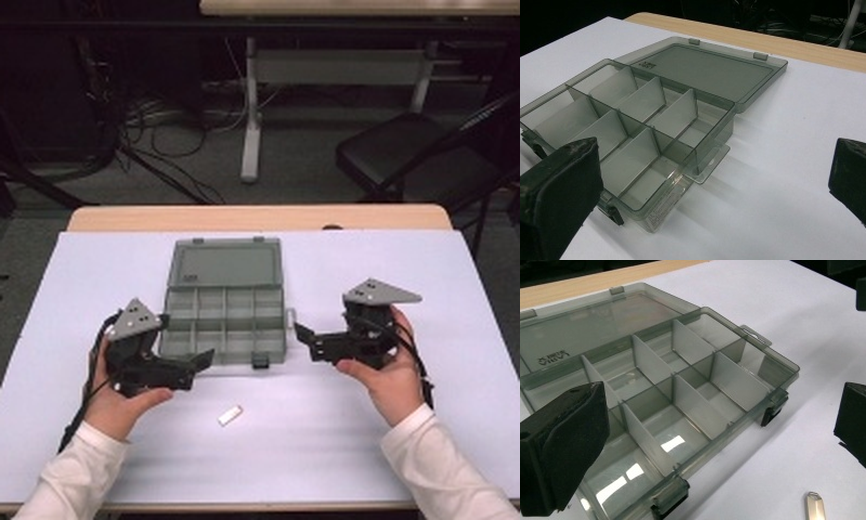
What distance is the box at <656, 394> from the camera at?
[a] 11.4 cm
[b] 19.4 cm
b
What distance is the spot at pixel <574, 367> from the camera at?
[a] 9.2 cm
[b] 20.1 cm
b
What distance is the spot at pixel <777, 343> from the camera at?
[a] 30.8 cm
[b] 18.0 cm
a
